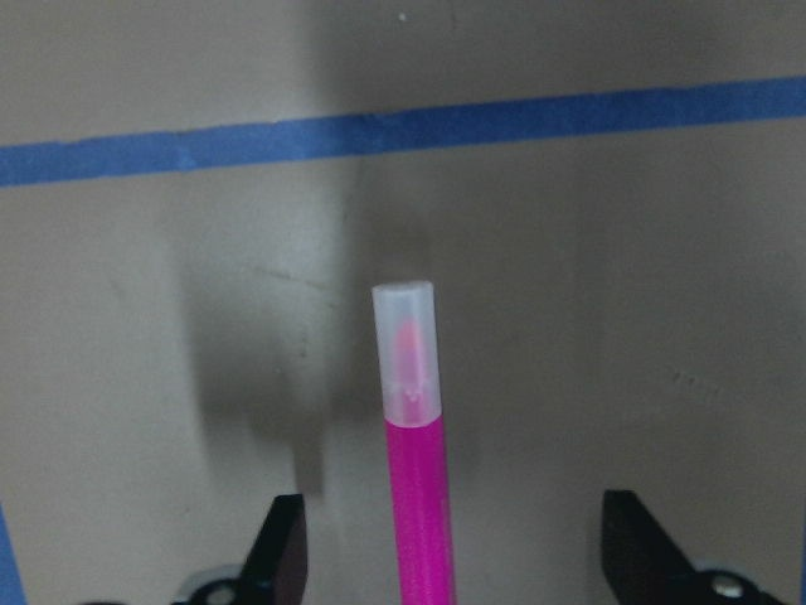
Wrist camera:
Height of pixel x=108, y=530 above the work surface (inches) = 0.0
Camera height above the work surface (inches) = 6.1
